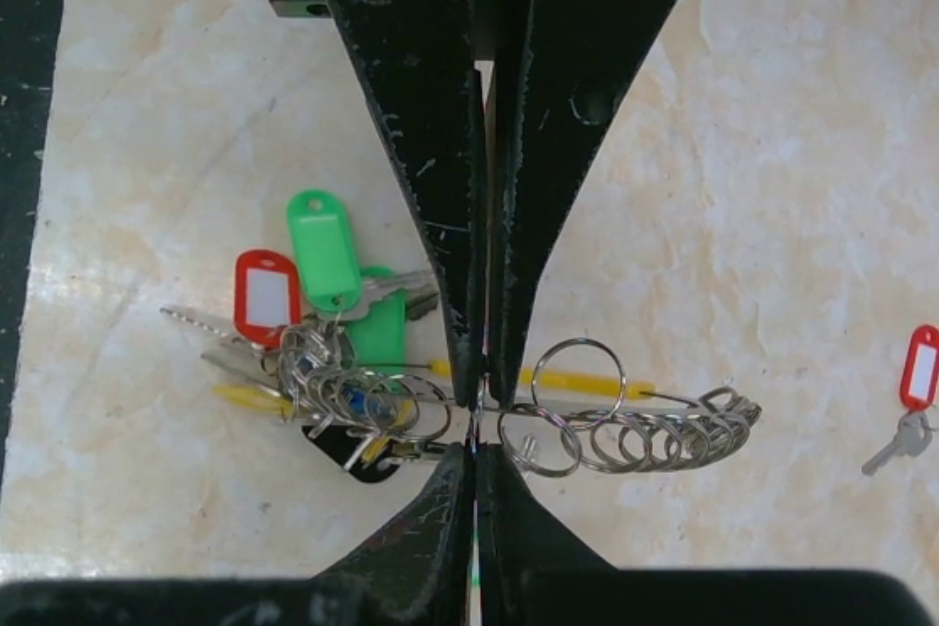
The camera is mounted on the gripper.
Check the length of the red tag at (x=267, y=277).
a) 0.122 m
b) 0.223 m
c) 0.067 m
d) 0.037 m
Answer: d
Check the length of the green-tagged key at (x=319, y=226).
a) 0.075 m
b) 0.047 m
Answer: b
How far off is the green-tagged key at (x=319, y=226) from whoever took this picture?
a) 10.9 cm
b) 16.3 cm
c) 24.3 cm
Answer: c
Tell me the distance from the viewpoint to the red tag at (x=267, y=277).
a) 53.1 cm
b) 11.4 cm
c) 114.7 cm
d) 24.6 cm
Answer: d
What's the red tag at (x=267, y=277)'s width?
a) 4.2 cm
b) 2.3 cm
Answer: b
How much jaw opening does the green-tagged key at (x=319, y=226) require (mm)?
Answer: 21 mm
